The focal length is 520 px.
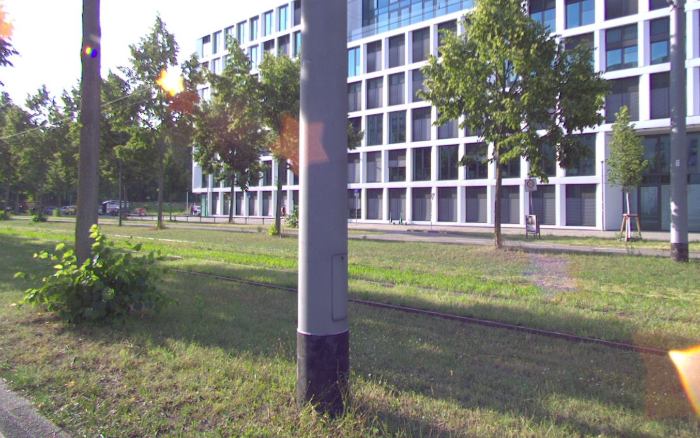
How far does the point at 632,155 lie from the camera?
21.9 metres

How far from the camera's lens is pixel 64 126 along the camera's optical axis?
40209 mm

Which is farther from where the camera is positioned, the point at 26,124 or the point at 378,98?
the point at 378,98

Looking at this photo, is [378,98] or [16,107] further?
[378,98]

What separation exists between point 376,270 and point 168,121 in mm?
18919

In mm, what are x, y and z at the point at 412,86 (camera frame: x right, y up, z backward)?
(5578, 11407, -45163)

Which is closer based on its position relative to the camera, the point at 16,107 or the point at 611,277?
the point at 611,277

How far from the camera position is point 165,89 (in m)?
26.9

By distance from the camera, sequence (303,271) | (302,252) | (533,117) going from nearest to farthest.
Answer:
(303,271) < (533,117) < (302,252)

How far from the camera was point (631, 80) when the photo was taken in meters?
33.0

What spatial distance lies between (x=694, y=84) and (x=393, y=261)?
90.4 feet

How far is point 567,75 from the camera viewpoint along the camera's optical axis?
41.3 feet

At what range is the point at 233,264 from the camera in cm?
1267

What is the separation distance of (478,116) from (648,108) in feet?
73.9

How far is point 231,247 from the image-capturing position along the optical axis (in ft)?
56.7

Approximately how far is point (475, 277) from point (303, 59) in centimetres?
759

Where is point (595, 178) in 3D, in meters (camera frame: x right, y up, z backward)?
(16.67, 2.68, -34.57)

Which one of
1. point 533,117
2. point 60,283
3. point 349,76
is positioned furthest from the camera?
point 533,117

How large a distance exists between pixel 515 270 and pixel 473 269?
3.05 ft

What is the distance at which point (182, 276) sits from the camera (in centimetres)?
1027

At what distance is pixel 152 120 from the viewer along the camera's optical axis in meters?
29.2

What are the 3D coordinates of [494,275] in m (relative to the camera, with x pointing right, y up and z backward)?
(2.89, -1.10, -10.34)

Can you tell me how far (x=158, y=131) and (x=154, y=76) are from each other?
3.27m
